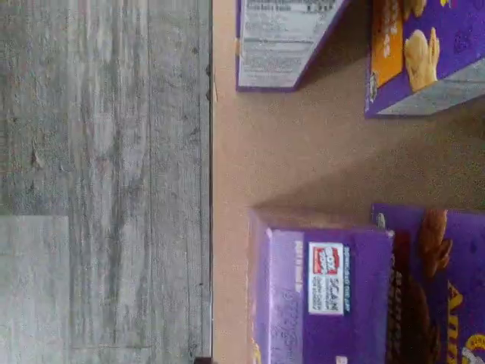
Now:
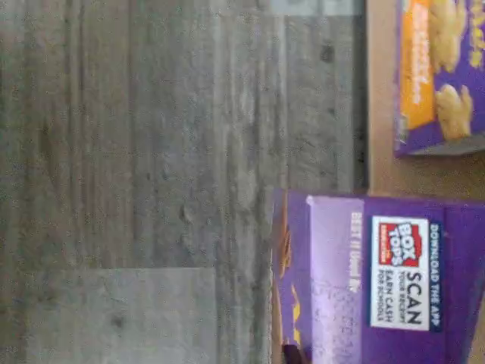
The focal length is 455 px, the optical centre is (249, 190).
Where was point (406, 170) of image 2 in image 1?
[248, 108]
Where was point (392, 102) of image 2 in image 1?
[234, 35]
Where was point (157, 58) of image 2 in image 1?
out of view
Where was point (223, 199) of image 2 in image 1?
[77, 143]
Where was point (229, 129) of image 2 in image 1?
[84, 69]
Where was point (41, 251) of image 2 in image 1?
out of view
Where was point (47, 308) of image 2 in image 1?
out of view
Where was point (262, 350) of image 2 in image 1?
[118, 302]
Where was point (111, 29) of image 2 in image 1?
out of view
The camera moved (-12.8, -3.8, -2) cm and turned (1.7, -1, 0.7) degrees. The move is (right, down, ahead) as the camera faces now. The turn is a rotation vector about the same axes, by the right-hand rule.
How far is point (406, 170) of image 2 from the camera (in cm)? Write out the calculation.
Match in image 1: (248, 108)
Lens distortion: small
Without the rotation = (248, 108) rotated by (-1.7, 1, -0.7) degrees = (255, 122)
Parallax in x = 255 - 406 = -151 px
Pixels from centre = 255 - 249 = 6 px
Depth = (focal length × move right - pixels from centre × move ahead) / parallax = (455 × (-12.8) - 6 × (-2)) / (-151) = (-5824 - (-12)) / (-151) = -5812 / (-151) = 38.5 cm
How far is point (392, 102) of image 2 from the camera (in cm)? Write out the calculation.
Match in image 1: (234, 35)
Lens distortion: small
Without the rotation = (234, 35) rotated by (-1.7, 1, -0.7) degrees = (240, 50)
Parallax in x = 240 - 392 = -152 px
Pixels from centre = 240 - 249 = -9 px
Depth = (focal length × move right - pixels from centre × move ahead) / parallax = (455 × (-12.8) - (-9) × (-2)) / (-152) = (-5824 - 18) / (-152) = -5842 / (-152) = 38.4 cm
